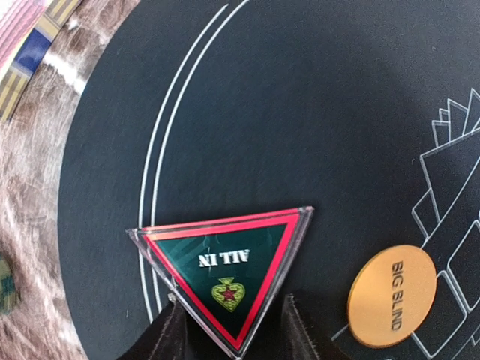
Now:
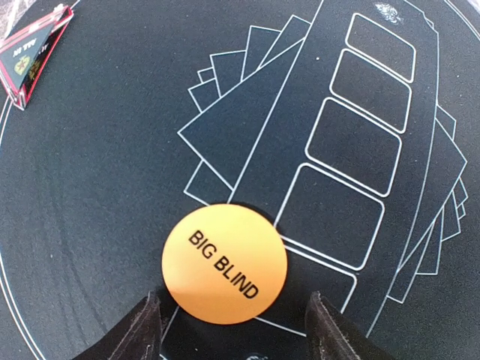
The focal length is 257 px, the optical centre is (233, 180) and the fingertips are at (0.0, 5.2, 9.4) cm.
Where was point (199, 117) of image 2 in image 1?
[435, 150]
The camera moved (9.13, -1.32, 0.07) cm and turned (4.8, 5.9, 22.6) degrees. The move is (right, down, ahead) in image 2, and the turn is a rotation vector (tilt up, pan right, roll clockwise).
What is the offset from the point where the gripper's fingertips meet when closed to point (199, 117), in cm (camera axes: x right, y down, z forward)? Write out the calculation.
In image 1: (435, 150)
Lens distortion: too large to triangulate
Depth by eye ≈ 10.8 cm
Right of the camera = (x − centre x) × depth / focal length = (199 − 233) × 10.8 / 257 = -1.4 cm
Down from the camera = (y − centre y) × depth / focal length = (117 − 180) × 10.8 / 257 = -2.6 cm
Offset = (right, down, depth) − fingertips = (-1.4, -2.6, 10.8) − (0.0, 5.2, 9.4) = (-1.4, -7.8, 1.4) cm
Would the fingertips close on that exact spot? no
